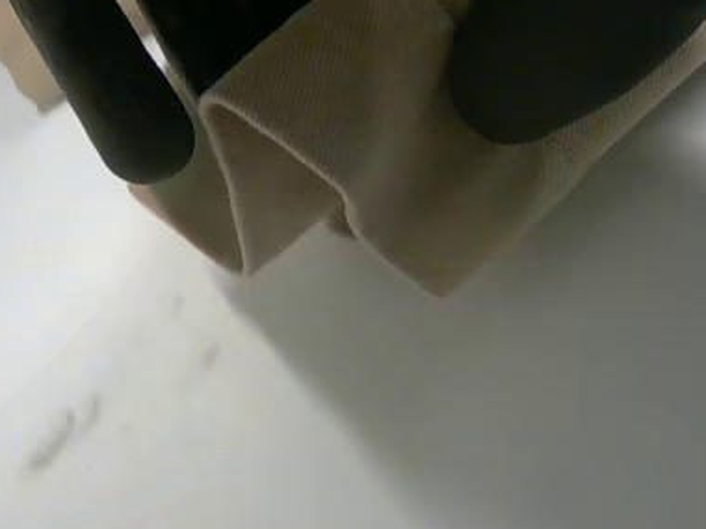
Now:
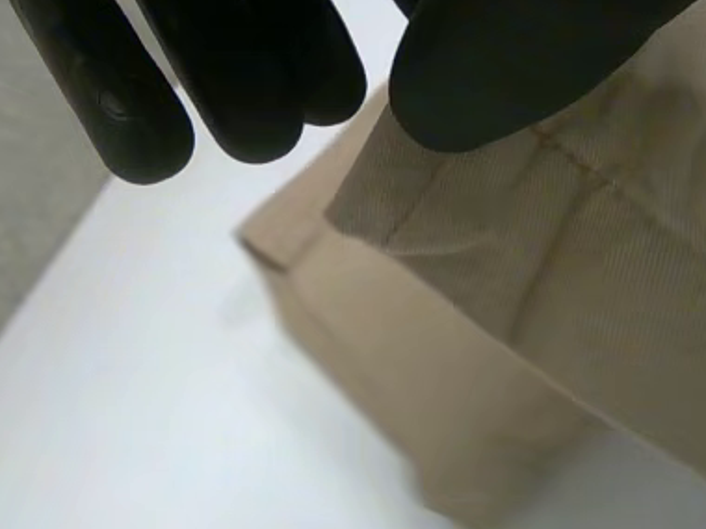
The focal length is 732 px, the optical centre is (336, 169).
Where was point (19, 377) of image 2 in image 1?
out of view
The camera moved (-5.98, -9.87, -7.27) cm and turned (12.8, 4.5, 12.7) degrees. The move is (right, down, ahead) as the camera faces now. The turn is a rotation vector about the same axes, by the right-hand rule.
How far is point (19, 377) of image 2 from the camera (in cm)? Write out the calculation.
Match in image 1: out of view, so can't triangulate
Depth by eye ≈ 61.3 cm
